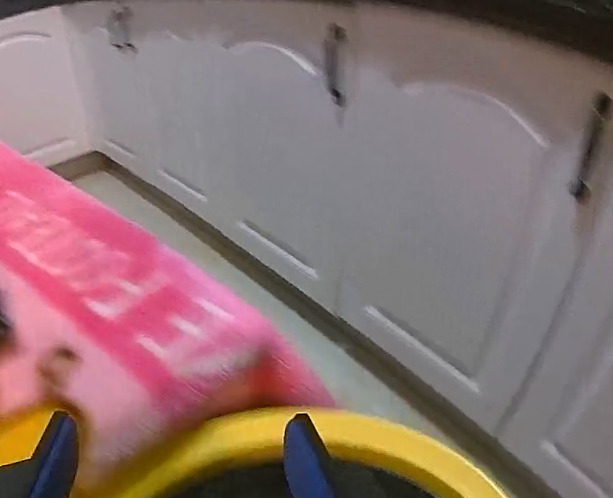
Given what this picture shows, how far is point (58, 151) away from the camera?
1.557 metres

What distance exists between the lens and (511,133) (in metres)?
0.542

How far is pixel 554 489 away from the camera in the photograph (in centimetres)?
63.5

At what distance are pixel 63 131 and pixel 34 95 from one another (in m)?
0.187

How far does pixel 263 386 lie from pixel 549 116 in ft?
1.468

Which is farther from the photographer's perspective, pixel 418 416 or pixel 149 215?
pixel 149 215

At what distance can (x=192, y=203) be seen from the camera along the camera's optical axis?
1.251 meters

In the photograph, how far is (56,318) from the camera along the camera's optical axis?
263 mm

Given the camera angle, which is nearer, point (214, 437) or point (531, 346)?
point (214, 437)

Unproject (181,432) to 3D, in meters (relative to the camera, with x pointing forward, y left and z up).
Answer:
(0.246, 0.067, -0.102)

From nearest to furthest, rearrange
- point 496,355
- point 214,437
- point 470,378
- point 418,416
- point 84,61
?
1. point 214,437
2. point 496,355
3. point 470,378
4. point 418,416
5. point 84,61

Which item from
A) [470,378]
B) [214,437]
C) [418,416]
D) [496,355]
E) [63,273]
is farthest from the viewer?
[418,416]

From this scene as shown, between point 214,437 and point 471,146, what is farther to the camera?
point 471,146

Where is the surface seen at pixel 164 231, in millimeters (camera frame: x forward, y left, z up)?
(1334, 402, 54)

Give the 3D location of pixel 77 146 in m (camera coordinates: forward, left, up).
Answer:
(1.602, 0.821, 0.398)

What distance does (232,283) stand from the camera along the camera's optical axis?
1148 millimetres

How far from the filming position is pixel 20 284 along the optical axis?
289mm

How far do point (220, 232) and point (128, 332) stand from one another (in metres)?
0.988

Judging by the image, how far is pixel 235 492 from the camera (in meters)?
0.273

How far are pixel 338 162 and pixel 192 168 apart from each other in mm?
522

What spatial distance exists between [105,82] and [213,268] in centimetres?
71.7

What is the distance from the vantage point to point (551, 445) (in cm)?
63.1

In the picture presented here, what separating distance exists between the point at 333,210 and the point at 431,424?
0.430 metres
